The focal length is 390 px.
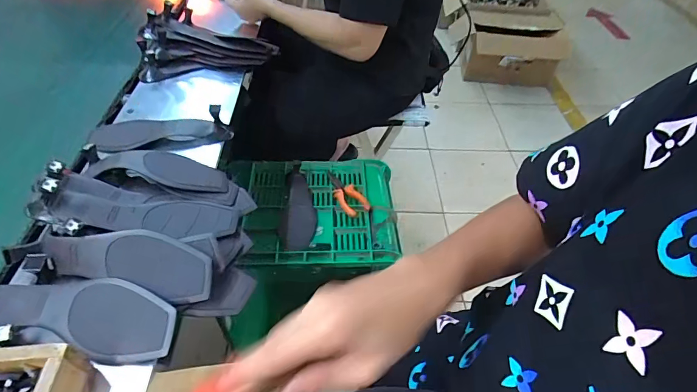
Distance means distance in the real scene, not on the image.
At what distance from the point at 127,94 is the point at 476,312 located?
0.736 m

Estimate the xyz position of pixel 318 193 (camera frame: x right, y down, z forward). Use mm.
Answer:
(-69, -6, 885)

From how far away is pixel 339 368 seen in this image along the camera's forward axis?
0.864 ft

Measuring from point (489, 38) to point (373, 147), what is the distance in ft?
4.994

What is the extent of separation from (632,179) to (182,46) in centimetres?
80.9

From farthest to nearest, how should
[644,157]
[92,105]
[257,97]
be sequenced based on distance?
[257,97], [92,105], [644,157]

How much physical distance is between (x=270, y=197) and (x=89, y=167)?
45.7cm

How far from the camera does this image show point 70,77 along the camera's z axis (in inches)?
30.18

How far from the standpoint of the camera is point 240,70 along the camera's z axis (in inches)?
32.37

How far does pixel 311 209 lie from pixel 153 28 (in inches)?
19.18

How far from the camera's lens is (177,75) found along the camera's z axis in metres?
0.776

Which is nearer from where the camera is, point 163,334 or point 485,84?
point 163,334

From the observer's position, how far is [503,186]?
1700mm

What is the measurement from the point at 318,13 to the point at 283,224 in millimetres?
465

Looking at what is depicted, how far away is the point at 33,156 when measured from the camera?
0.629m

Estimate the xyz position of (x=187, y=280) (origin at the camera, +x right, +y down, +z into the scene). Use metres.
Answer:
(-0.183, 0.097, 0.439)

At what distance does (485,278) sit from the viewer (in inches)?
14.35

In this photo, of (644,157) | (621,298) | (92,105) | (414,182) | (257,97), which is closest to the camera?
(621,298)

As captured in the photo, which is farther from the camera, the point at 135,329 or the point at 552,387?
the point at 135,329

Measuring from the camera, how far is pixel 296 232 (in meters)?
0.801

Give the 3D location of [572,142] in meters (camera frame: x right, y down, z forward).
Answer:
(0.204, -0.049, 0.352)

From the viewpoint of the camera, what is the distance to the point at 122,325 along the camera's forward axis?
1.336 ft

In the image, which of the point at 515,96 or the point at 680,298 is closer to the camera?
the point at 680,298
